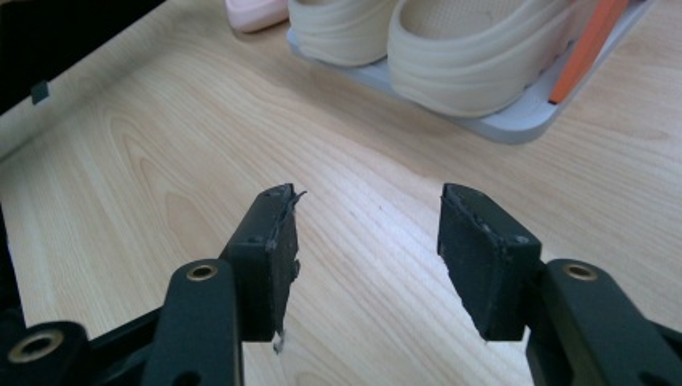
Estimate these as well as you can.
Can you tell me which is farther away, the spot at (65, 275) or the cream slippers @ (417, 41)?
=> the spot at (65, 275)
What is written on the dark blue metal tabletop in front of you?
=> The tabletop isn't dark blue metal; it is light with a wood grain, and no writing is visible on it.
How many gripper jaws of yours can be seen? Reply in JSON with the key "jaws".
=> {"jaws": 2}
Is the spot at (103, 166) nearer the camera than the spot at (406, 16), or is it the reverse?
=> the spot at (406, 16)
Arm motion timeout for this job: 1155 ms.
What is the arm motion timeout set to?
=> 1155 ms
Camera distance of the spot at (359, 316) in cm?
=> around 18.2 cm
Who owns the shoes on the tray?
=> Can't tell from the photo.
